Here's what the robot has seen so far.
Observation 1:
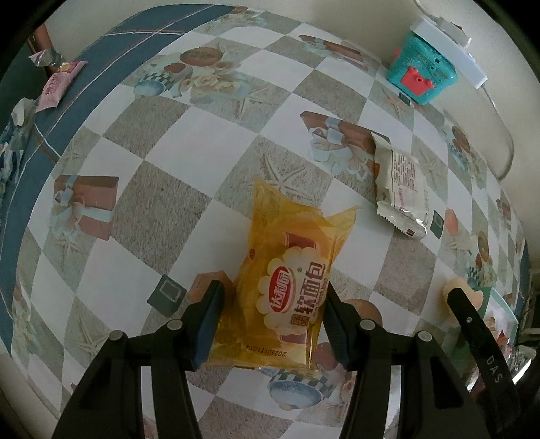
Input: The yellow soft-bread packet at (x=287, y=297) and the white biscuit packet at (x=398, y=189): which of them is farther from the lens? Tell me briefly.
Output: I think the white biscuit packet.
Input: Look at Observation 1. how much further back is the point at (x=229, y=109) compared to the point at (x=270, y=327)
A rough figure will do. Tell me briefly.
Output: Close to 0.06 m.
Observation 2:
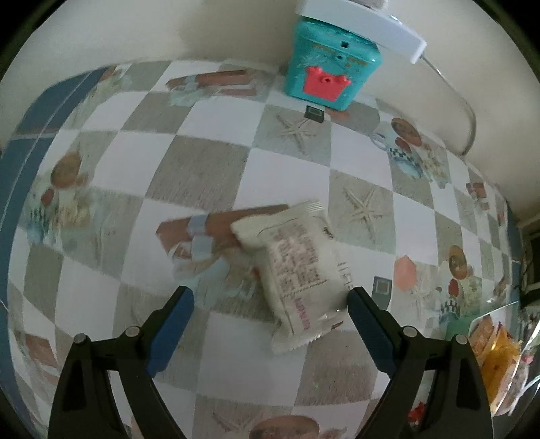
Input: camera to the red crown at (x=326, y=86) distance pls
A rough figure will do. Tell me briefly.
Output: Maybe 0.16 m.
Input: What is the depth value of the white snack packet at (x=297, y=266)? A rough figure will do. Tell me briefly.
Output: About 0.12 m.
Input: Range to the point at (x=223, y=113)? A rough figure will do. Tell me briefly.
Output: Depth: 0.16 m.
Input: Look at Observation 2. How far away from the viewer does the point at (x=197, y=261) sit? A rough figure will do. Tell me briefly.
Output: About 0.13 m.
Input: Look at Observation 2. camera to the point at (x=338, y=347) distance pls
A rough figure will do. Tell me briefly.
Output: About 0.12 m from the camera.
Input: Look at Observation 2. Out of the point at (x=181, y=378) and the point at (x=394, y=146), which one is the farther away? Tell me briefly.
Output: The point at (x=394, y=146) is the farther one.
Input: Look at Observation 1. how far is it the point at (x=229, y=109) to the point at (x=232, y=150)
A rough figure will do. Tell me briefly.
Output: About 0.04 m, straight-line.
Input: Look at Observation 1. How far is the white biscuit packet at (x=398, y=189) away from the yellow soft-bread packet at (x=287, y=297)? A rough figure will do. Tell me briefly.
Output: Somewhere around 0.12 m.
